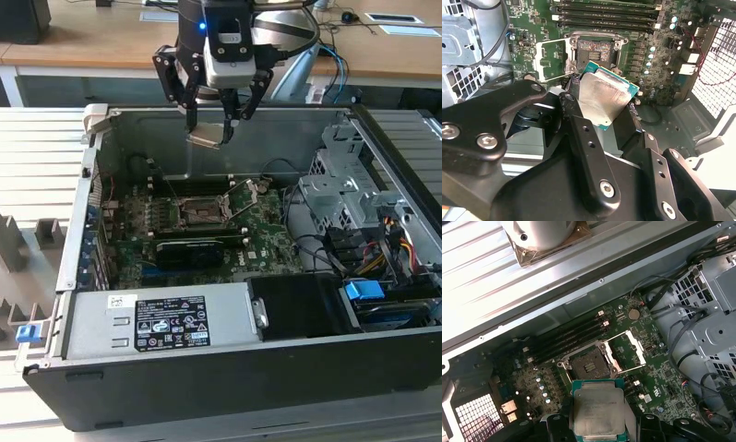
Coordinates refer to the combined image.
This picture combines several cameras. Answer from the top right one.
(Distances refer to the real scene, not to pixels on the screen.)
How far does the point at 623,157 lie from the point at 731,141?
0.186m

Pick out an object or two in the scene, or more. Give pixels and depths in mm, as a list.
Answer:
- cpu (603, 99): 145 mm

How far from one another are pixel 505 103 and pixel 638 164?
0.243 feet

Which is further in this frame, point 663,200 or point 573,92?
point 573,92

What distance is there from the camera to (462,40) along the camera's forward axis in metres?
0.216

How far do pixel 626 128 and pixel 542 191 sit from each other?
90 millimetres

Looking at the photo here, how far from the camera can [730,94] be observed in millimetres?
218

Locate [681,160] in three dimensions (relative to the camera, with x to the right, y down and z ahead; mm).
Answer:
(55, 30, 108)

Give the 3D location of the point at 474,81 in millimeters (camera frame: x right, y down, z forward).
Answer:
(-198, -49, 316)

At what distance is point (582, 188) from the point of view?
6.3 cm

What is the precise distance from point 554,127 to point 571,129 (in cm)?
2.6

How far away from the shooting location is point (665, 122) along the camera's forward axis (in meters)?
0.318

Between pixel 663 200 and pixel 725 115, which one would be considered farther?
pixel 725 115

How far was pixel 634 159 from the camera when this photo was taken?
0.108 metres

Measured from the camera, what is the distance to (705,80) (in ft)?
0.869

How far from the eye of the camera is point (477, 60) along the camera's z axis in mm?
231

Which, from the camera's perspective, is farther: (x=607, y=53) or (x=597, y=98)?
(x=607, y=53)

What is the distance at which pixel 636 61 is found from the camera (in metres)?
0.304
